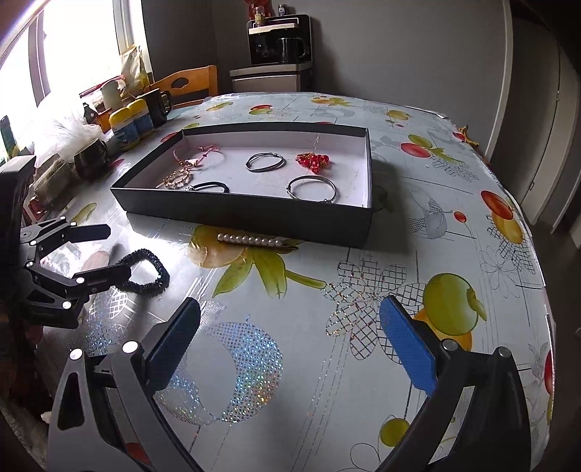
Seen from the camera, pixel x=147, y=260 lies at a depth of 18.1 cm.
Between pixel x=317, y=332 and pixel x=265, y=110, the greater distance from the camera belongs to pixel x=265, y=110.
Measured point to point, pixel x=114, y=245 and pixel x=251, y=248 are 16.9 cm apart.
The camera depth at pixel x=114, y=245 is 19.9 cm.
The camera depth at pixel x=251, y=248 is 18.2 cm.
The vector from pixel x=317, y=332 to pixel x=455, y=245 has a length of 15.1 cm.
